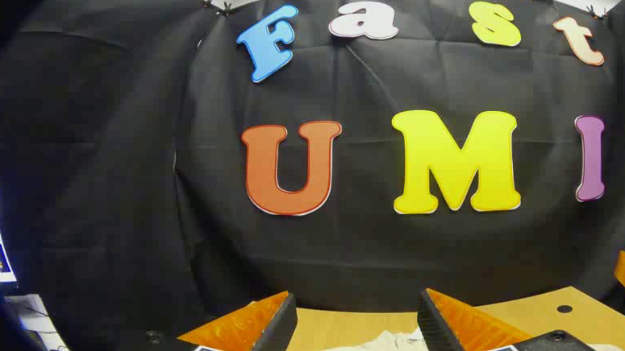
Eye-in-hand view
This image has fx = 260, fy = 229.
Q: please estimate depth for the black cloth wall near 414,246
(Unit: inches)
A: 25
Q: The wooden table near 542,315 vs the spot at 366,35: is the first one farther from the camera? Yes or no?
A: no
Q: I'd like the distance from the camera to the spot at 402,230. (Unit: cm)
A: 64
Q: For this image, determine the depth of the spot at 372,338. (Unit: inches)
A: 20
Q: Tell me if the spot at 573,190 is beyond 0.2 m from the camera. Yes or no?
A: yes
